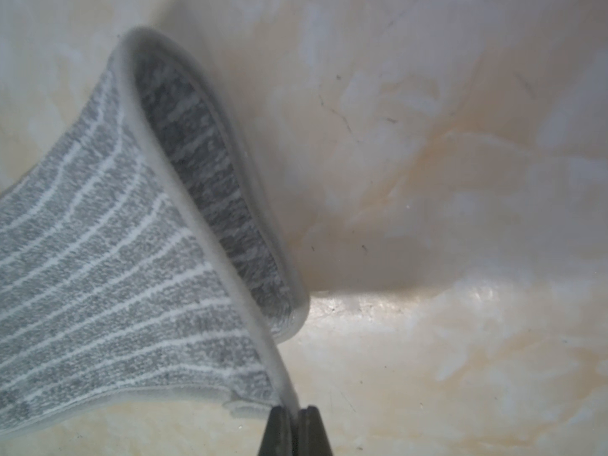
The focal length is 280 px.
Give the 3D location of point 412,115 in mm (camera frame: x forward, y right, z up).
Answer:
(94, 35, 34)

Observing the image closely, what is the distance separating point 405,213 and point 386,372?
7.1cm

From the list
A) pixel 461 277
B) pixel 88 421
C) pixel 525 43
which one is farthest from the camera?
pixel 88 421

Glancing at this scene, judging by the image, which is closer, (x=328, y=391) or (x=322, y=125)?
(x=322, y=125)

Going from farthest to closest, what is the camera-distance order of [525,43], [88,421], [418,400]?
[88,421] > [418,400] > [525,43]

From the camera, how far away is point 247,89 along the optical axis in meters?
0.108

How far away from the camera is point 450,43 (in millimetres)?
85

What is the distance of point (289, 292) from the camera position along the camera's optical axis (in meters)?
0.127

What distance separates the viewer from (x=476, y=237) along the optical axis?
0.098m

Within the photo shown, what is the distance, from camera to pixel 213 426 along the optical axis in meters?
0.185

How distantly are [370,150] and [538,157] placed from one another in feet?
0.164

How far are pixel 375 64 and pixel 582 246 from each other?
0.085 metres

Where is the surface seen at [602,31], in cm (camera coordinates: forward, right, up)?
(7.5, 7.6, 4.7)

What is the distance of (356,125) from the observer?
0.328 ft

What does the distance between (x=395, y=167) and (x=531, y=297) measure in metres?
0.064

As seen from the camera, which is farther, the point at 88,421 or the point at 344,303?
the point at 88,421

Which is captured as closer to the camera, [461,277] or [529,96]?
[529,96]

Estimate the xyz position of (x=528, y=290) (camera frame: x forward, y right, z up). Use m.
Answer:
(0.098, 0.079, -0.021)

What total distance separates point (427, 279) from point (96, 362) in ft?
0.628

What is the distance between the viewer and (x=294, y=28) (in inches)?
3.82

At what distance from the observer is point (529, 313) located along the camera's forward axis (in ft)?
0.329

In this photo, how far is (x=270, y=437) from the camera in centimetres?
7.4

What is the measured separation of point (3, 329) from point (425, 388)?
0.809 feet
